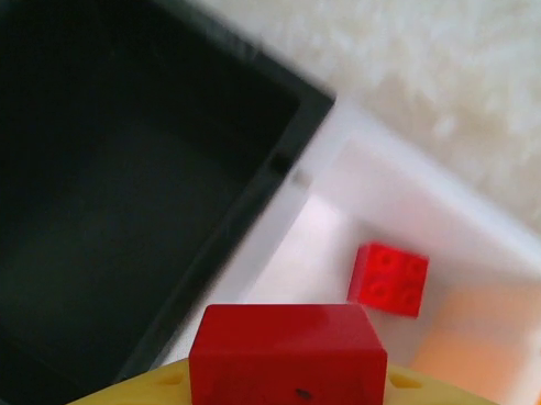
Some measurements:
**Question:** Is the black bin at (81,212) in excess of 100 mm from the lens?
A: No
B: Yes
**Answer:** B

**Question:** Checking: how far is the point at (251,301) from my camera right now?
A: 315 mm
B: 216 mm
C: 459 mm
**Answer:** B

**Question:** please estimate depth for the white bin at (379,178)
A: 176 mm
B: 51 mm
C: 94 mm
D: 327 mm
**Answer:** A

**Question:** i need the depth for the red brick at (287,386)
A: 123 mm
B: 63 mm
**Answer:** B

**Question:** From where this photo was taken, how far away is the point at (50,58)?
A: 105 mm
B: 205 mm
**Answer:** B

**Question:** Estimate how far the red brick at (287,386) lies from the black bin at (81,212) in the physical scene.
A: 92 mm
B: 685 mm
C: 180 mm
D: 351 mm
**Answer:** C

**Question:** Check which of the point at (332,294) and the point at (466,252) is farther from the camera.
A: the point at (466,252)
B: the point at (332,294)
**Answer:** B

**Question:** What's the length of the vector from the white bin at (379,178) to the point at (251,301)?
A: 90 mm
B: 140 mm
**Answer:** A

